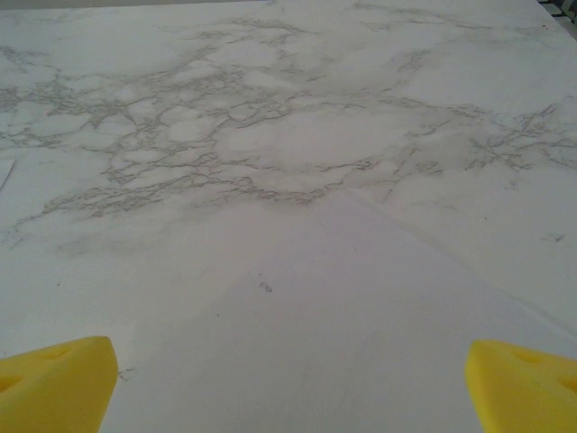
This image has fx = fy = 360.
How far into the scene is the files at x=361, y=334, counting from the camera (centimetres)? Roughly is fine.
15 centimetres.
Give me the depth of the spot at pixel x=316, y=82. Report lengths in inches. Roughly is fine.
10 inches.
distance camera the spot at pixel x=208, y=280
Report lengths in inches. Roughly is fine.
7 inches.
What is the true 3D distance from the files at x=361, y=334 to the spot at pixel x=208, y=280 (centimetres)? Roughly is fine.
7 centimetres.
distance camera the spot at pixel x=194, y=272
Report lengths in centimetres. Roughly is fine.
17 centimetres.
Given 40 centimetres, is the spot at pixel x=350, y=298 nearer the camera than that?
Yes.
